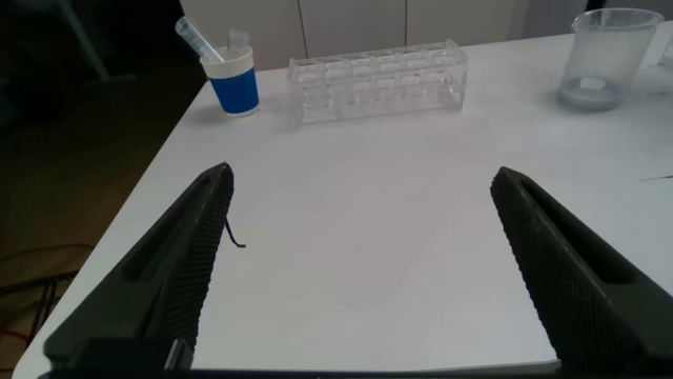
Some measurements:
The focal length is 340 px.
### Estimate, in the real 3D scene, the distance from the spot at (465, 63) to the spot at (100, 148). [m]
2.389 meters

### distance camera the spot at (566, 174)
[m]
0.353 meters

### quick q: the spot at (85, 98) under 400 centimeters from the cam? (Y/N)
Y

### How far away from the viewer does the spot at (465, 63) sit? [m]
0.440 meters

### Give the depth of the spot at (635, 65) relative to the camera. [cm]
39.7 centimeters

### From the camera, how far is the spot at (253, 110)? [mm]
542 millimeters

